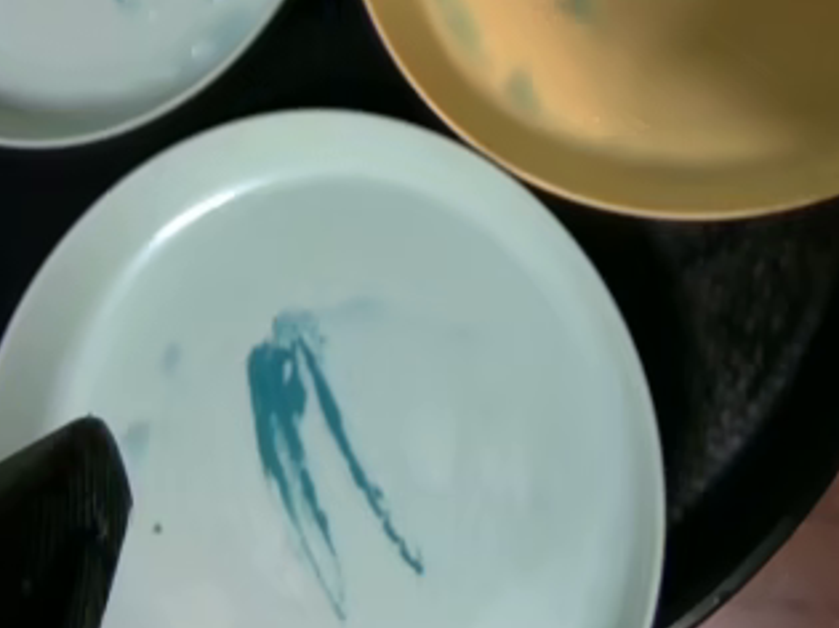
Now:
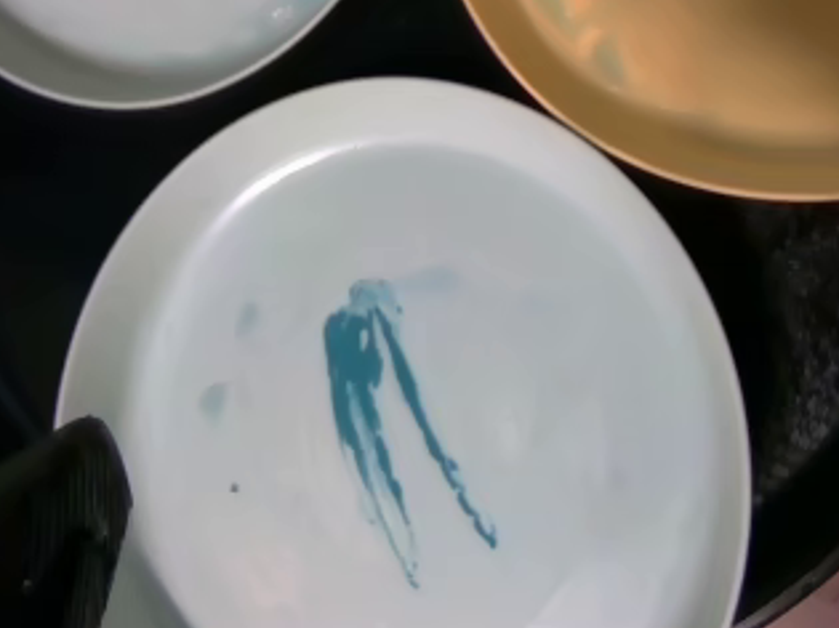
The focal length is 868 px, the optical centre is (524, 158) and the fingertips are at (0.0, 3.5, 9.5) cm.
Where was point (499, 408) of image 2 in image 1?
[422, 436]
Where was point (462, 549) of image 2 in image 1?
[388, 577]
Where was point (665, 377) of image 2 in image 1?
[582, 398]
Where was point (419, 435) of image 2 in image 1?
[344, 464]
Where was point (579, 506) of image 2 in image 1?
[502, 529]
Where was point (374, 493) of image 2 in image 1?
[299, 525]
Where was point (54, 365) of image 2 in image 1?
out of view
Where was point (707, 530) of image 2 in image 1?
[625, 548]
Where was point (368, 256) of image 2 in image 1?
[290, 289]
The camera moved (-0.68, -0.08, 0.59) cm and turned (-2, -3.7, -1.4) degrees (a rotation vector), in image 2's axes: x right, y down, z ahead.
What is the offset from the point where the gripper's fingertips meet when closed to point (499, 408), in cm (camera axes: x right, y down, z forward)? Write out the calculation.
Match in image 1: (422, 436)
Lens distortion: small
Corrected for the turn = (422, 436) rotated by (2, 3.7, 1.4) degrees = (473, 400)
Disparity in x = 473 − 499 = -26 px
Pixels from centre = 473 − 524 = -51 px
Depth = (focal length × move right − pixels from centre × move ahead) / disparity = (868 × (-0.68) − (-51) × 0.59) / (-26) = (-590.24 − (-30.09)) / (-26) = -560.15 / (-26) = 21.5 cm
Right of the camera = (x − centre x) × depth / focal length = (499 − 524) × 21.5 / 868 = -0.6 cm
Down from the camera = (y − centre y) × depth / focal length = (408 − 158) × 21.5 / 868 = 6.2 cm
From the fingertips = (right, down, depth) − fingertips = (-0.6, 6.2, 21.5) − (0.0, 3.5, 9.5) = (-0.6, 2.7, 12.0) cm
Between the fingers? no
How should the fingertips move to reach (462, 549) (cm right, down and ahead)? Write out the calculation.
Match in image 1: (388, 577)
Lens distortion: small
Corrected for the turn = (388, 577) rotated by (2, 3.7, 1.4) degrees = (437, 534)
Disparity in x = 437 − 462 = -25 px
Pixels from centre = 437 − 524 = -87 px
Depth = (focal length × move right − pixels from centre × move ahead) / disparity = (868 × (-0.68) − (-87) × 0.59) / (-25) = (-590.24 − (-51.33)) / (-25) = -538.91 / (-25) = 21.6 cm
Right of the camera = (x − centre x) × depth / focal length = (462 − 524) × 21.6 / 868 = -1.5 cm
Down from the camera = (y − centre y) × depth / focal length = (549 − 158) × 21.6 / 868 = 9.7 cm
From the fingertips = (right, down, depth) − fingertips = (-1.5, 9.7, 21.6) − (0.0, 3.5, 9.5) = (-1.5, 6.2, 12.1) cm
Between the fingers? no
